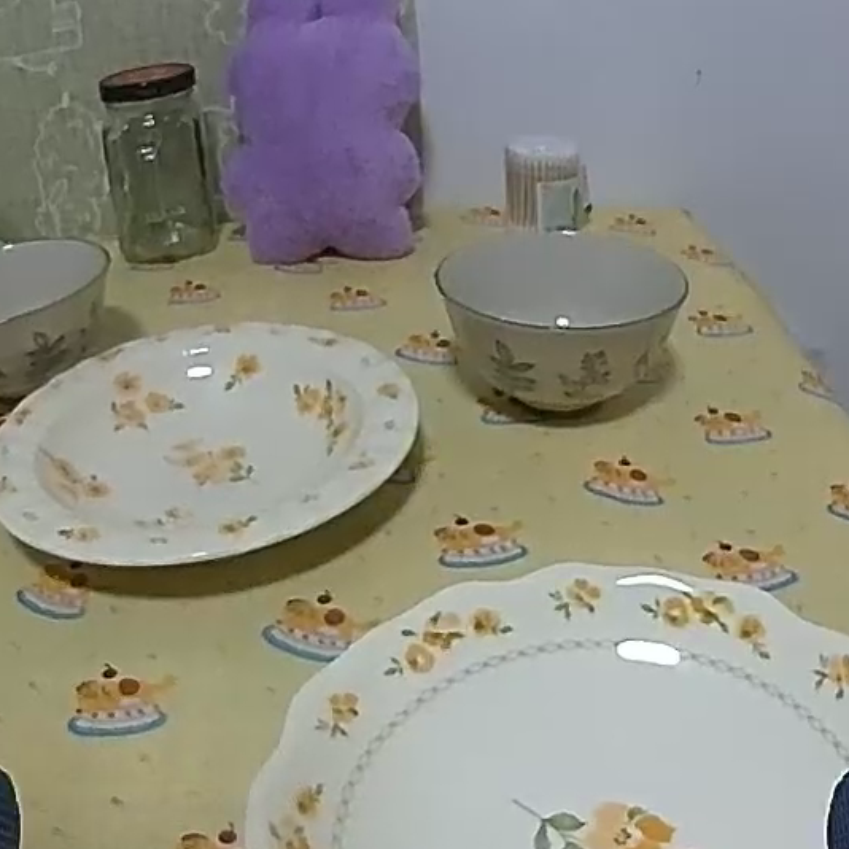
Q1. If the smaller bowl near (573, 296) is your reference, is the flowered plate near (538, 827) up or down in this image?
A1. Down

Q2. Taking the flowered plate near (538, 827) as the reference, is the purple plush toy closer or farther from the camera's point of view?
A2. Farther

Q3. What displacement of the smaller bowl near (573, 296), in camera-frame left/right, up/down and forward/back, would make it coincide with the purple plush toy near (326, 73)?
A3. Left: 14.8 cm; up: 18.0 cm; forward: 10.5 cm

